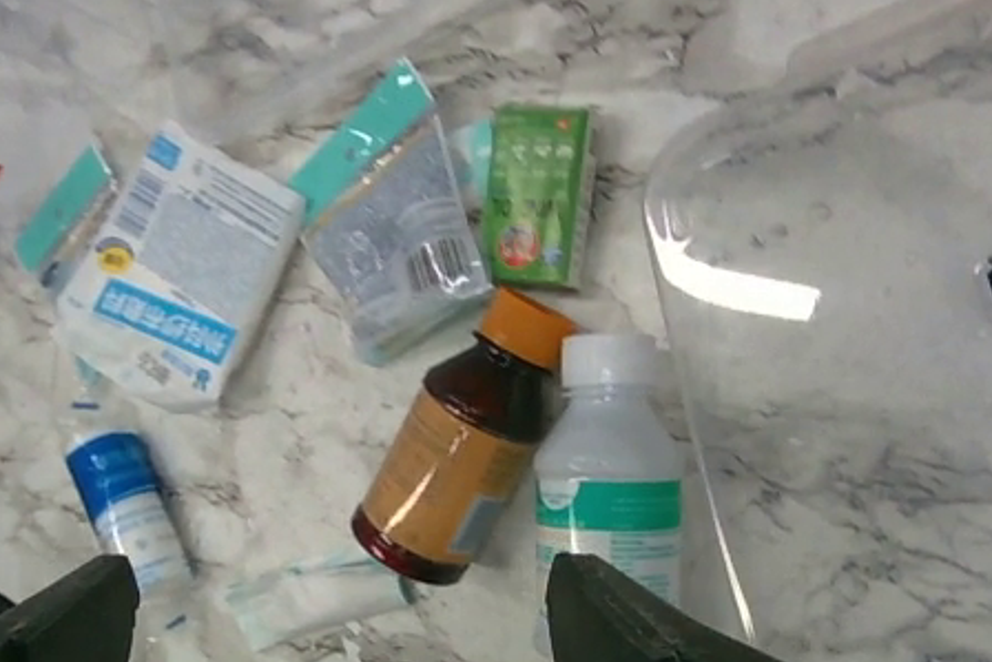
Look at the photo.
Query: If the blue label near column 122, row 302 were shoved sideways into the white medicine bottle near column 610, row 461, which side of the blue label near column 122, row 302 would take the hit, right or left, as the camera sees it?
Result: Right
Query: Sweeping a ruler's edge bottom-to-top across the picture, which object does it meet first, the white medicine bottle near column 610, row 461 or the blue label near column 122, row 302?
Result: The white medicine bottle
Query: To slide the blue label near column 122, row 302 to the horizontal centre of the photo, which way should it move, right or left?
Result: Right
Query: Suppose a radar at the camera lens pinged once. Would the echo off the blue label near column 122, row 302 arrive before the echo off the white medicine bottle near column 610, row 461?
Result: No
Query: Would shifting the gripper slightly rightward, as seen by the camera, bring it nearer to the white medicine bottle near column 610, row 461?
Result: Yes
